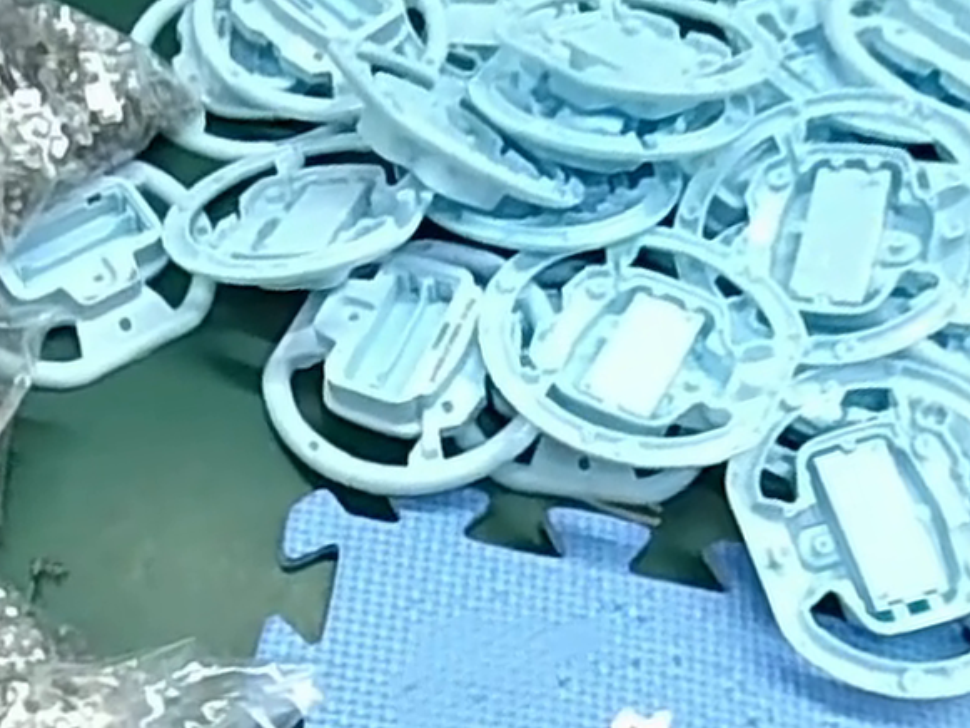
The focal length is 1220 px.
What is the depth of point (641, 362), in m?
0.396
